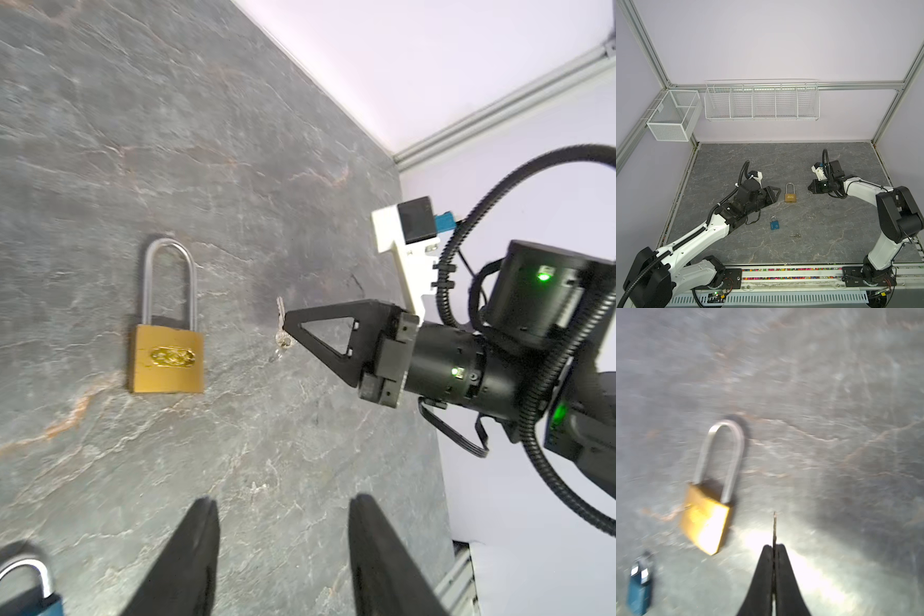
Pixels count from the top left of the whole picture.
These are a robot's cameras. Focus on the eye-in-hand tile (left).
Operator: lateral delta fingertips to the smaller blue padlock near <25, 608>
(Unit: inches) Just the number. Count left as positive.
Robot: 5.2
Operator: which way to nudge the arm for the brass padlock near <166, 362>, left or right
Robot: left
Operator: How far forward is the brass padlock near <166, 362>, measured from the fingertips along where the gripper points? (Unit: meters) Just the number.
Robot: 0.158
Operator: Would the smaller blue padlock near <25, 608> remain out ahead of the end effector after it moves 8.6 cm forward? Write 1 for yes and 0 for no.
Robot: 0
